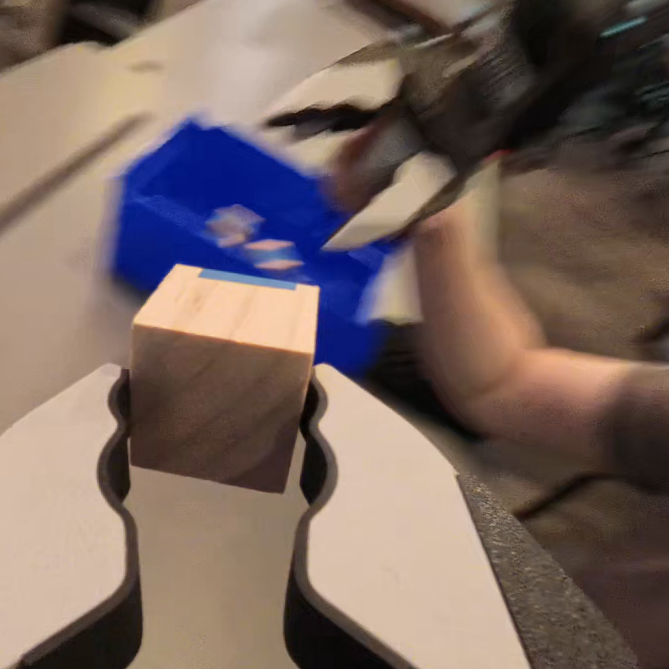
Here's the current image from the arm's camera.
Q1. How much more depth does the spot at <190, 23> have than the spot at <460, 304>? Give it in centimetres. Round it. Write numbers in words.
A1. Sixty-two centimetres.

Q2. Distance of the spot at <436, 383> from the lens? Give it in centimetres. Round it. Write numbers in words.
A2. Sixty-four centimetres.

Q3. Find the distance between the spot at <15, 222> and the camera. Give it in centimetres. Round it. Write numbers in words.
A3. Fifty-two centimetres.

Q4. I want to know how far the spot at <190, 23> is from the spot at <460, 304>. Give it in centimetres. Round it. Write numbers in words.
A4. Ninety-seven centimetres.

